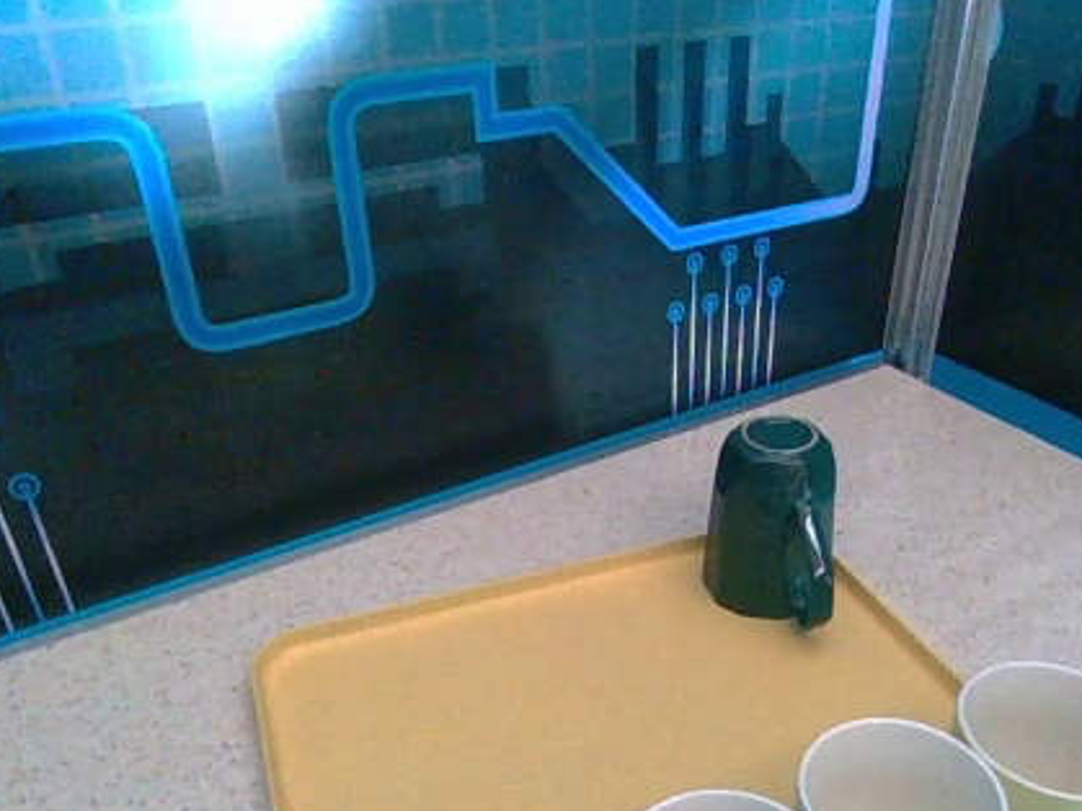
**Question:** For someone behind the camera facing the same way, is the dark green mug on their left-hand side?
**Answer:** no

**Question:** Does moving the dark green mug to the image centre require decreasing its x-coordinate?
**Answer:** yes

